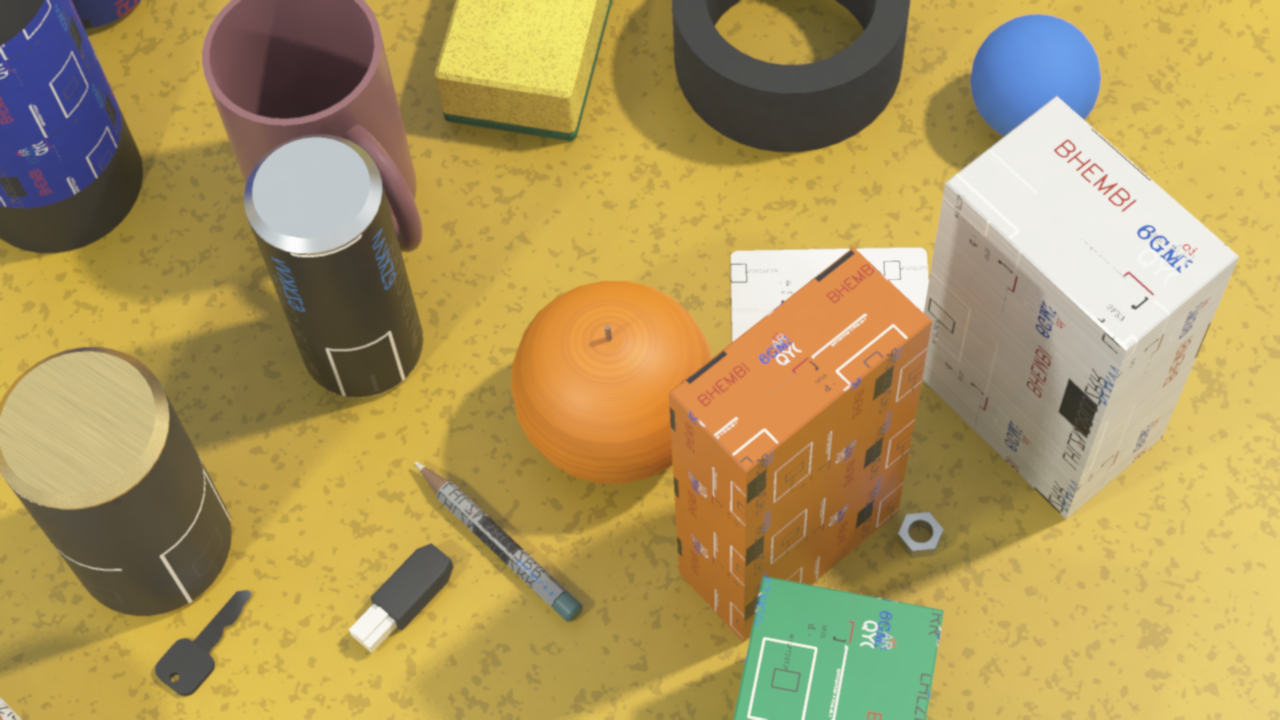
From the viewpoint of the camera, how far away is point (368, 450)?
927mm

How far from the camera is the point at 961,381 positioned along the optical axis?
0.898 metres

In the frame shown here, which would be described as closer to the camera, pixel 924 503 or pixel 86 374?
pixel 86 374

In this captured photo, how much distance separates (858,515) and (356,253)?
0.730 ft

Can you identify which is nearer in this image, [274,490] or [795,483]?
[795,483]

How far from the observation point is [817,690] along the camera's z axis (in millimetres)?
783

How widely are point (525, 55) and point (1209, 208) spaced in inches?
12.23

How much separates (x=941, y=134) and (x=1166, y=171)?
0.101m

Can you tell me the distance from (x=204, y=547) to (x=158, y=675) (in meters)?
0.057

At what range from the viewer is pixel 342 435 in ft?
3.052

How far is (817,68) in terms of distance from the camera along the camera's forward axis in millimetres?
948

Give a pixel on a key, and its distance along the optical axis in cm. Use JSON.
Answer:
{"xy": [199, 650], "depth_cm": 88.6}

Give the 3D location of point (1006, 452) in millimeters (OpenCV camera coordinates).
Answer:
(152, 38, 906)

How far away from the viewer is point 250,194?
2.723ft

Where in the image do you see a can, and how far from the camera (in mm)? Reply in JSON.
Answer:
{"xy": [335, 263], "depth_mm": 831}

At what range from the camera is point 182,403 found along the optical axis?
37.01 inches

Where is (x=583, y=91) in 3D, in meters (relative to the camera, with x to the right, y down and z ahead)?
(-0.026, -0.122, 0.989)

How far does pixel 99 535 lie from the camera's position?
814 mm
